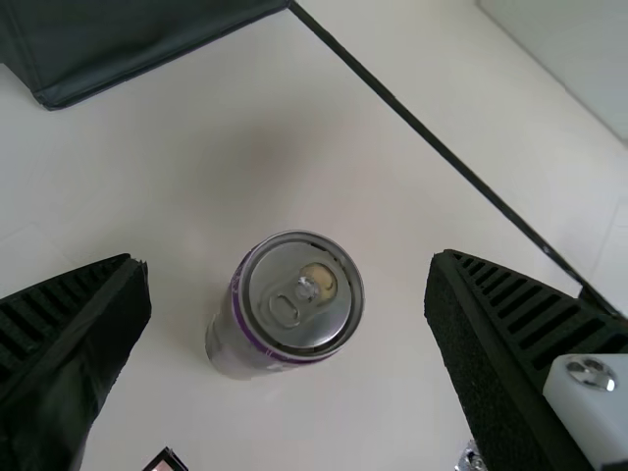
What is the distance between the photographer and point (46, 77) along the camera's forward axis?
0.294 metres

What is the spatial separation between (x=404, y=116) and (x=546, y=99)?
26.4cm

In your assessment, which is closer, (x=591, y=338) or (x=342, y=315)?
(x=591, y=338)

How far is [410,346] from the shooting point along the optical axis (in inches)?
12.96

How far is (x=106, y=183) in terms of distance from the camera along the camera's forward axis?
0.295 m

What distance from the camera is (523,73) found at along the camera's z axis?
55.4cm

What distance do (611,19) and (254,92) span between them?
49.0 centimetres

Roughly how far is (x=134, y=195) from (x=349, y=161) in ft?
0.654

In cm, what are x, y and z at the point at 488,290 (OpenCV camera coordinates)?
(4.4, 1.6, 9.6)

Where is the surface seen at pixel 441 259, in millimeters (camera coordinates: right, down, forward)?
(37, 9, 111)

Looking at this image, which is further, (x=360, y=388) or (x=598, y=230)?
(x=598, y=230)

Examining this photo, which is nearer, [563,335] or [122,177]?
[563,335]

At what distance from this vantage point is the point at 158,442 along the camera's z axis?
0.245 metres

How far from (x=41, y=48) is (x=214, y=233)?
7.25 inches

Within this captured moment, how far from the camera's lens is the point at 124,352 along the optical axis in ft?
0.326

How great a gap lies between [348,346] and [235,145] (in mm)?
201

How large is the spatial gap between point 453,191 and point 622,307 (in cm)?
24.7

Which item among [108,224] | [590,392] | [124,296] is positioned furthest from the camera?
[108,224]

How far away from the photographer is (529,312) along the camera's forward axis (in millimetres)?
84

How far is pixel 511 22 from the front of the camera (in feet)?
1.871

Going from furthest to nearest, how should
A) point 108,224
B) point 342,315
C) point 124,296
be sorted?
point 108,224
point 342,315
point 124,296

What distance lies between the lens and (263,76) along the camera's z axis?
1.270 ft

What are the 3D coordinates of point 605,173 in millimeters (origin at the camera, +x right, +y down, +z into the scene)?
(409, -79, 531)
